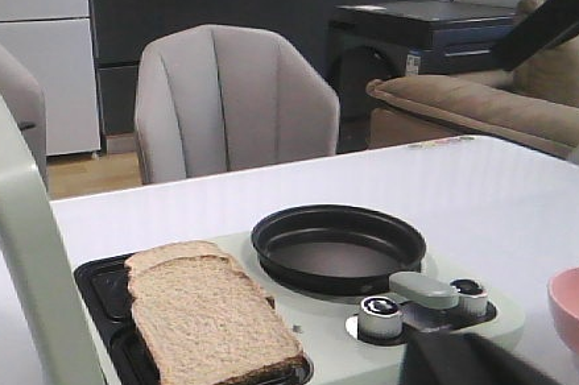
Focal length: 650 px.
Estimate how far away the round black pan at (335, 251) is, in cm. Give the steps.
True span ≈ 15.5 cm
Opposite edges: (252, 243), (422, 257)
Apparent span = √((422 − 252)² + (257 − 243)²) = 171 px
Distance from the camera = focal length × true span ÷ apparent span = 650 × 15.5 ÷ 171 = 58.9 cm
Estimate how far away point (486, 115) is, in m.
1.654
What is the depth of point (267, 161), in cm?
152.7
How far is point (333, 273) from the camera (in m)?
0.606
